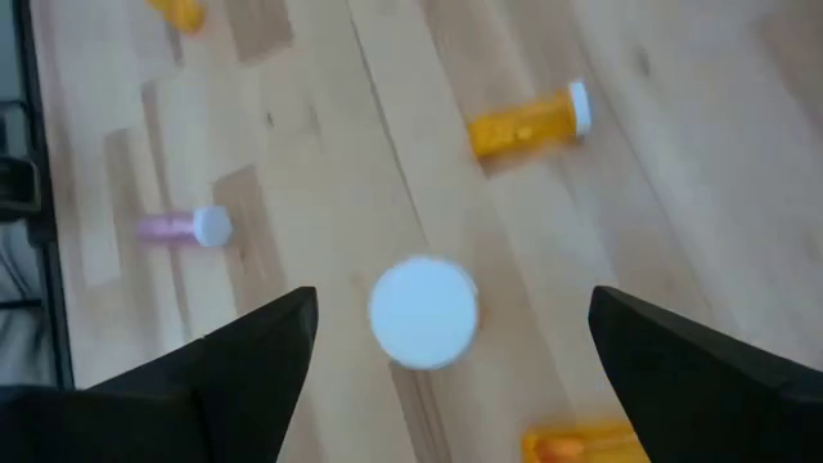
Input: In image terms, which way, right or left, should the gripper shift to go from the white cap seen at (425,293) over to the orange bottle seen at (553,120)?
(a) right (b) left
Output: (a) right
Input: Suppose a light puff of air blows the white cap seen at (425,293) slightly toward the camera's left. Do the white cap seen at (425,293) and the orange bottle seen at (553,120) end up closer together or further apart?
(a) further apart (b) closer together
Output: (a) further apart
